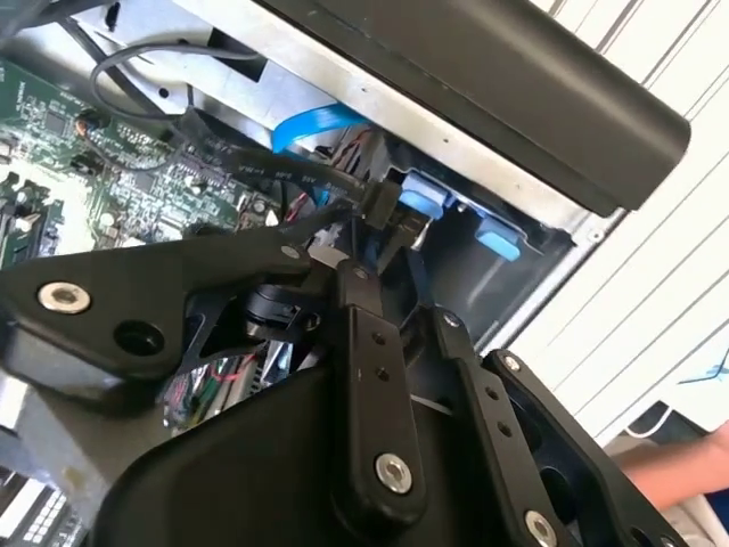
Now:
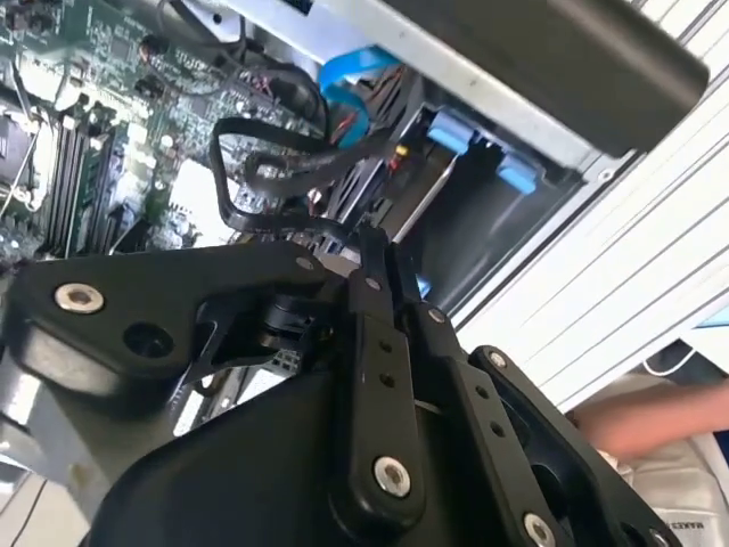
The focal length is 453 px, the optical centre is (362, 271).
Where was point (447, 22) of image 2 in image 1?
[413, 75]
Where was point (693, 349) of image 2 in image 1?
[669, 407]
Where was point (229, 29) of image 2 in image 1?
[176, 102]
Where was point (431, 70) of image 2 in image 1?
[397, 127]
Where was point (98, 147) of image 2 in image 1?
[26, 228]
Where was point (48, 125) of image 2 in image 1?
out of view
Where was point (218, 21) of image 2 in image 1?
[164, 95]
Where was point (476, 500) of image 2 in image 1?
on the gripper
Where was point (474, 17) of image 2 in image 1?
[443, 70]
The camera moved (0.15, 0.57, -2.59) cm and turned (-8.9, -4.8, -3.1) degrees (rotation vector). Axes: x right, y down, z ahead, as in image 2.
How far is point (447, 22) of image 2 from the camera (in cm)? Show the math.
Same point in image 1: (413, 75)
Lens distortion: small
With the camera's turn undone = (413, 75) rotated by (8.9, 4.8, 3.1) degrees = (472, -15)
Shift in y = -15 - 22 = -37 px
Pixels from centre = -15 - 271 = -286 px
Depth = (focal length × move down - pixels from centre × move ahead) / shift = (453 × 0.57 - (-286) × (-2.59)) / (-37) = (258.21 - 740.74) / (-37) = -482.53 / (-37) = 13.0 cm
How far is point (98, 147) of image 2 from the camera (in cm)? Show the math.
Same point in image 1: (26, 228)
Lens distortion: small
With the camera's turn undone = (26, 228) rotated by (8.9, 4.8, 3.1) degrees = (77, 143)
Shift in x = 77 - 98 = -21 px
Pixels from centre = 77 - 362 = -285 px
Depth = (focal length × move right - pixels from centre × move ahead) / shift = (453 × 0.15 - (-285) × (-2.59)) / (-21) = (67.95 - 738.15) / (-21) = -670.2 / (-21) = 31.9 cm
